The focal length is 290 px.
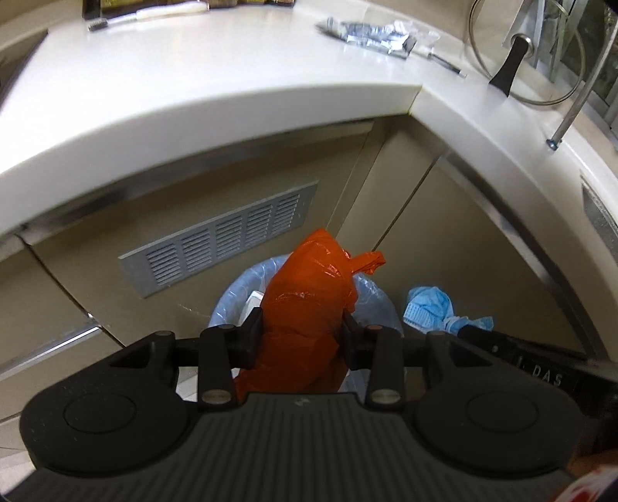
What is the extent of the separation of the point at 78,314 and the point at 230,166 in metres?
0.216

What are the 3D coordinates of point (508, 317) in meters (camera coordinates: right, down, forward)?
(0.255, 0.086, 0.281)

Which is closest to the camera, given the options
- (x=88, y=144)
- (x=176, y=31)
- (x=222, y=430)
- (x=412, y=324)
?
(x=222, y=430)

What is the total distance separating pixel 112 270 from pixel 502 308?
426 mm

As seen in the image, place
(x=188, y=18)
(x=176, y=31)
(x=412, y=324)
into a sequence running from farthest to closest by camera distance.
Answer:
1. (x=188, y=18)
2. (x=176, y=31)
3. (x=412, y=324)

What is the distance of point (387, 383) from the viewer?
6.7 centimetres

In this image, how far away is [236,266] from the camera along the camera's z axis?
371 mm

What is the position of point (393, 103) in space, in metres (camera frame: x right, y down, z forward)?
(0.092, -0.142, 0.252)

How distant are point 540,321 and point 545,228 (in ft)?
0.401

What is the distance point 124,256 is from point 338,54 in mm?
286

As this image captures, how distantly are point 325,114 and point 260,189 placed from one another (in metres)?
0.101

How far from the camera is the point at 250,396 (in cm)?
6.2

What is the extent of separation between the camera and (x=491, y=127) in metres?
0.248

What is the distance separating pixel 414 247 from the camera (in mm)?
381

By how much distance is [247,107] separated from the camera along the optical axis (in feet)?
0.548

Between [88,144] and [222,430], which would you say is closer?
[222,430]

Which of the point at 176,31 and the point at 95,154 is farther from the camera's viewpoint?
the point at 176,31

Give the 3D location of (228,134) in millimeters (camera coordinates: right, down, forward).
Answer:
(-47, -73, 174)

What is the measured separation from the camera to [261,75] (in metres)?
0.180

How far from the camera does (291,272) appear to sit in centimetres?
16.4

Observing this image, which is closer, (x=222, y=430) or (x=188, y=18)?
(x=222, y=430)

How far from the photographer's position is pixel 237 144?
0.692ft

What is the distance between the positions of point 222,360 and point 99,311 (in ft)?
0.837
